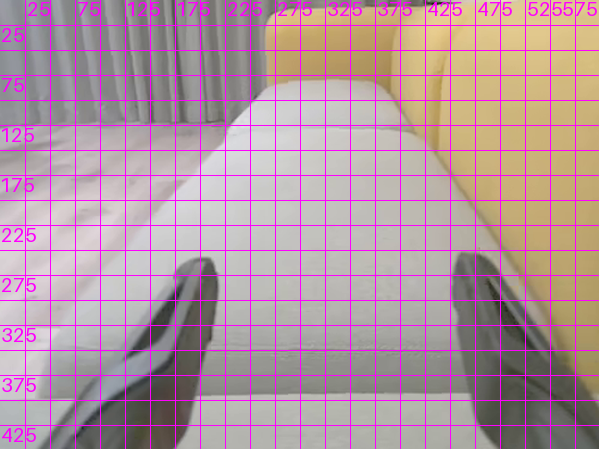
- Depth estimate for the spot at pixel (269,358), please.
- 594 millimetres.
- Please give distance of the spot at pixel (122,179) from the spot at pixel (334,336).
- 2121 millimetres.
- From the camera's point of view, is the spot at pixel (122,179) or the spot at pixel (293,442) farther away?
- The spot at pixel (122,179).
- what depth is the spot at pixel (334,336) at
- 602 millimetres.
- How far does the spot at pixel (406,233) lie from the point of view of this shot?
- 808 millimetres.
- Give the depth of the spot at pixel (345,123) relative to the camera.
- 1702 millimetres.
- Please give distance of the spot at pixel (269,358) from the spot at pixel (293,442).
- 192 millimetres.
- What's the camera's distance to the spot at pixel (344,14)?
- 2734 millimetres.
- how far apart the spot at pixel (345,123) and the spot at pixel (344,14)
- 1237 millimetres.
